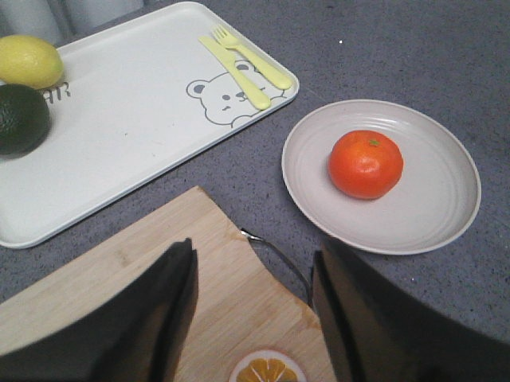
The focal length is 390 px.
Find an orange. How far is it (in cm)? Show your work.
Location: (365, 163)
Endpoints: (327, 164), (403, 164)
Size in the image = 403 - 327 = 76 px
Physical size ~ 7.2 cm
Depth = focal length * physical size / size in the image = 390 * 7.2 / 76 = 36.9 cm
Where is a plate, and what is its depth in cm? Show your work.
Location: (433, 204)
Endpoints: (290, 131), (471, 222)
Size in the image = sqrt((471 - 290)**2 + (222 - 131)**2) = 203 px
Physical size ~ 19.6 cm
Depth = focal length * physical size / size in the image = 390 * 19.6 / 203 = 37.7 cm
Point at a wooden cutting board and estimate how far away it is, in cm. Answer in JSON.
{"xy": [247, 313], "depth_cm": 32.1}
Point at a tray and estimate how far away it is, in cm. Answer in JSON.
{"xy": [139, 103], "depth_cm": 48.4}
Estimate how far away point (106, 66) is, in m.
0.524
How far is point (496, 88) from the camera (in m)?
0.514
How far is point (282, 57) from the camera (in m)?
0.549
